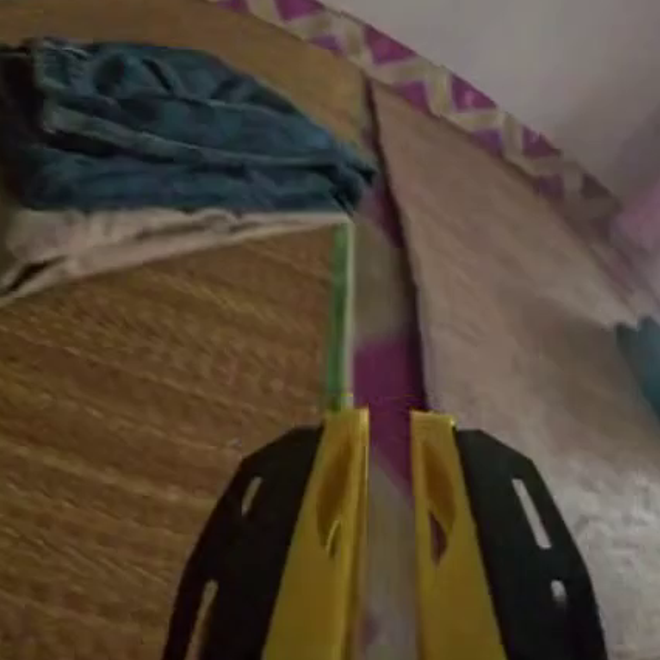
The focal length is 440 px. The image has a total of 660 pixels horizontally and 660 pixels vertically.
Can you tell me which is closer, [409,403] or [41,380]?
[41,380]

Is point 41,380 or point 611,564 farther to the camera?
point 611,564

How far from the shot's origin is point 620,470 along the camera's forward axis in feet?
1.804

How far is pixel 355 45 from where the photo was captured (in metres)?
1.877

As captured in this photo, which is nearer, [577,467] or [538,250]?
[577,467]

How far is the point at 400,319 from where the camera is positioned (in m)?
0.566

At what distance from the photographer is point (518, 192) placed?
162.1 cm

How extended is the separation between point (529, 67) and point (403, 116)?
934 mm

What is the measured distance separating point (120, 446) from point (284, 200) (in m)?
0.345

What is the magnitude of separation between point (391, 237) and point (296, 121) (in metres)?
0.264

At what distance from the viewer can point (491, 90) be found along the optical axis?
6.472 ft

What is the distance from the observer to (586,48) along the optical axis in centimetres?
175.2

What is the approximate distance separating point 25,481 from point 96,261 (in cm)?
19.0

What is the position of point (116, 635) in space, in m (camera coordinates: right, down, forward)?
(-0.120, 0.153, 0.182)

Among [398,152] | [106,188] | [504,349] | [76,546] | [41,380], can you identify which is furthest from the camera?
[398,152]

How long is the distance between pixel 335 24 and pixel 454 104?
70.0 cm

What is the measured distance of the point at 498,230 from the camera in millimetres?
1075

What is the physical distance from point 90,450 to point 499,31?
234.9 cm

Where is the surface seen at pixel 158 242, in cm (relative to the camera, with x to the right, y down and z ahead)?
(-15.8, -8.3, 39.4)

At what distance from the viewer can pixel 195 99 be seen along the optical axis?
16.60 inches

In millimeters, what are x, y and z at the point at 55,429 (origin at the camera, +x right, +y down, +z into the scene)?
(-177, 55, 249)

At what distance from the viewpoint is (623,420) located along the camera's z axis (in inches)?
26.63

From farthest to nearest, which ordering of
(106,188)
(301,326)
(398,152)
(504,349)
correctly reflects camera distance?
(398,152)
(504,349)
(301,326)
(106,188)
